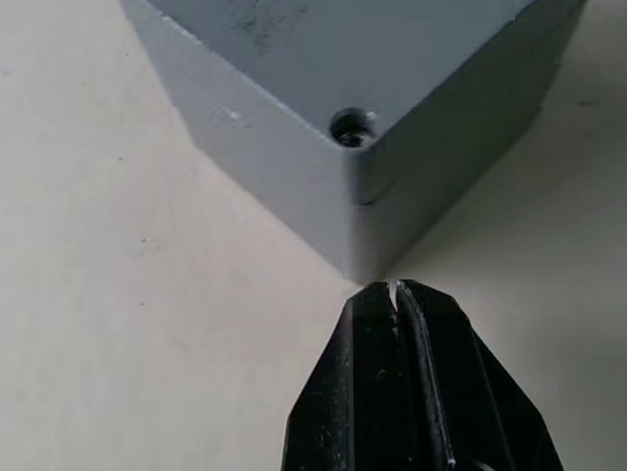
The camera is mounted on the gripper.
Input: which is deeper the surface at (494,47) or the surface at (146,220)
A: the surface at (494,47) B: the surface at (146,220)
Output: B: the surface at (146,220)
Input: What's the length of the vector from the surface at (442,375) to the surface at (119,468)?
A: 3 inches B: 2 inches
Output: A: 3 inches
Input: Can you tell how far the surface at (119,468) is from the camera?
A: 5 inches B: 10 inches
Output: A: 5 inches
